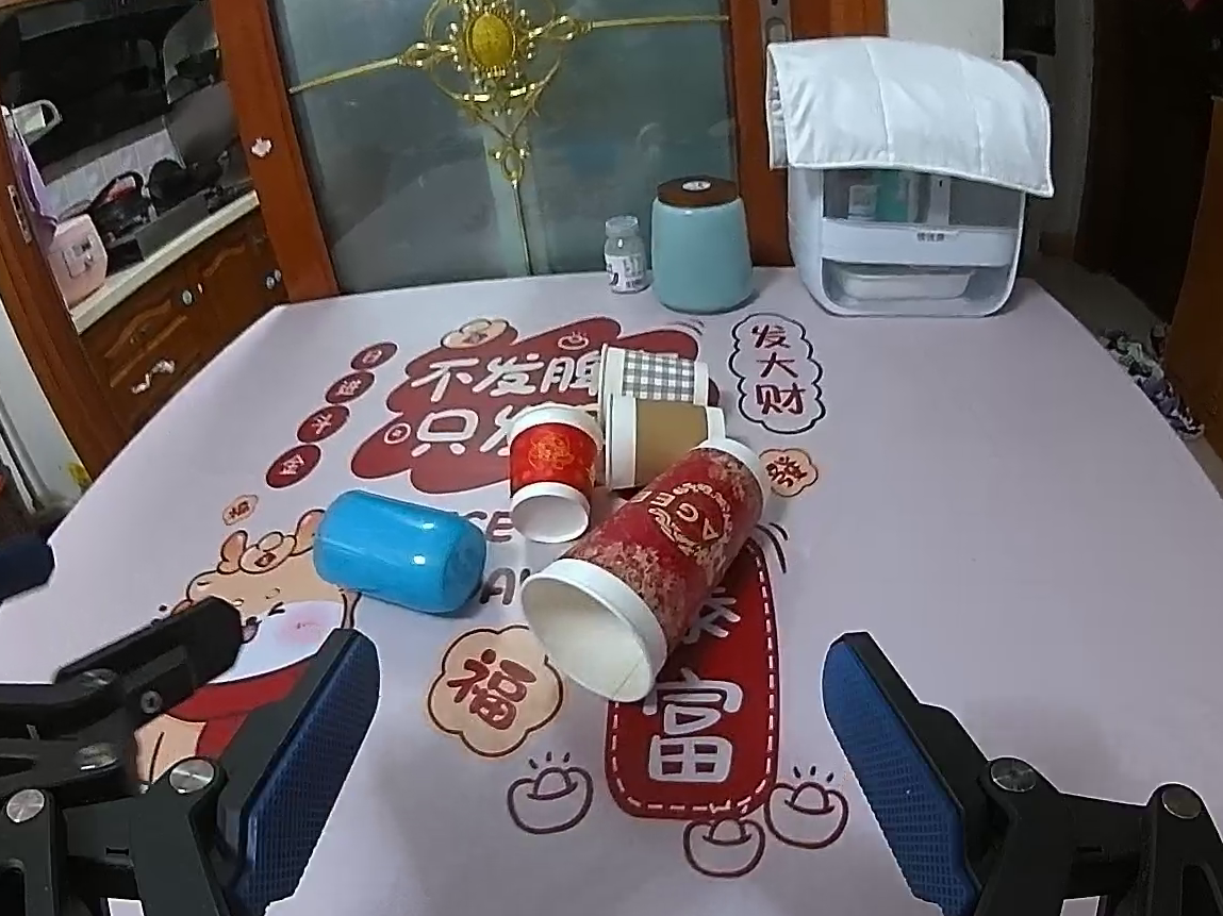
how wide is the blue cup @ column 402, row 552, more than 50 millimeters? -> yes
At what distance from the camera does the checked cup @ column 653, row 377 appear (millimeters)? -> ~514 millimeters
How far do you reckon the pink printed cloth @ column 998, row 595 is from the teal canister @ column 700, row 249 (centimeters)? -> ~46.7 centimeters
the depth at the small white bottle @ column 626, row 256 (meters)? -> ~0.761 meters
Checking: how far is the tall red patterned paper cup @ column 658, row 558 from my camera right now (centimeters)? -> ~33.9 centimeters
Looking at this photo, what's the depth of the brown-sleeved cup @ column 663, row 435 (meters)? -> ~0.461 meters
